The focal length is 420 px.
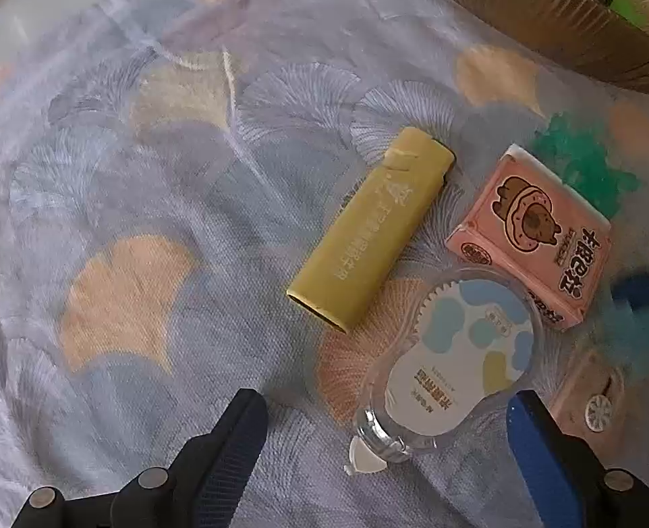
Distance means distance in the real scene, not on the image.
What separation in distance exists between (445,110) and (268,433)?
14.5 cm

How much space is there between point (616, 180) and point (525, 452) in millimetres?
129

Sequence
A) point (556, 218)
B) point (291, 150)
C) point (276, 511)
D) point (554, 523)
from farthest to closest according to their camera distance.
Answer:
point (291, 150)
point (556, 218)
point (276, 511)
point (554, 523)

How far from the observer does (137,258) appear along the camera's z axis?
0.13 m

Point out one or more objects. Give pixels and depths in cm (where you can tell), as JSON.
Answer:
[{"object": "bear", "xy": [532, 242], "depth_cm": 12.7}, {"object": "clear round correction-tape dispenser", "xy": [451, 369]}, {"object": "yellow lighter", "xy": [371, 235], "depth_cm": 13.2}]

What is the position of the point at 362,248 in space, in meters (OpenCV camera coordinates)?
(0.012, -0.005, 0.130)

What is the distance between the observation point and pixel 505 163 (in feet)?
0.45

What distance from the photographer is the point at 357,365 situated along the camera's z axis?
0.13 metres

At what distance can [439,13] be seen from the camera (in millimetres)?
189

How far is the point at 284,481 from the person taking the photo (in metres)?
0.12

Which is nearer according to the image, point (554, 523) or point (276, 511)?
point (554, 523)

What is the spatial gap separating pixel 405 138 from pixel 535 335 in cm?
8.4

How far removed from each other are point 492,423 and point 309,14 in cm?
19.8

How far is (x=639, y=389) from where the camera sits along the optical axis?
131mm

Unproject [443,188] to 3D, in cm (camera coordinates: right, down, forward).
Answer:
(4.5, -2.9, 15.3)

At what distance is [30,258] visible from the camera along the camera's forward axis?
0.426 ft

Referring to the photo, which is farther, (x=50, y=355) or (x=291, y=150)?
(x=291, y=150)

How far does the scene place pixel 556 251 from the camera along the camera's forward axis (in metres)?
0.13
